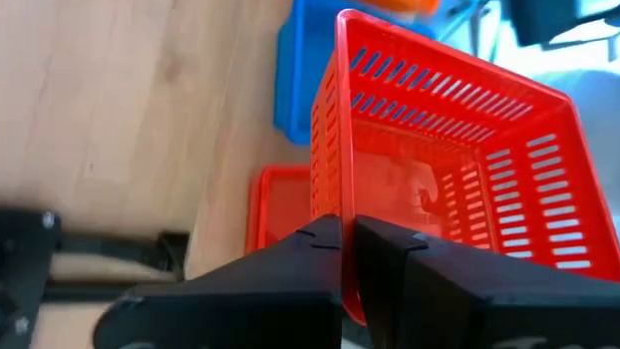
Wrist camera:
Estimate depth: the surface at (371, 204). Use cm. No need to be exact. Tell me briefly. Looks like 19 cm.
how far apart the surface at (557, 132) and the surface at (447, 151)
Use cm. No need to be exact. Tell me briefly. Around 6 cm.
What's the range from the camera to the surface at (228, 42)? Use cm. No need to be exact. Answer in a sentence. It's roughly 42 cm from the lens.
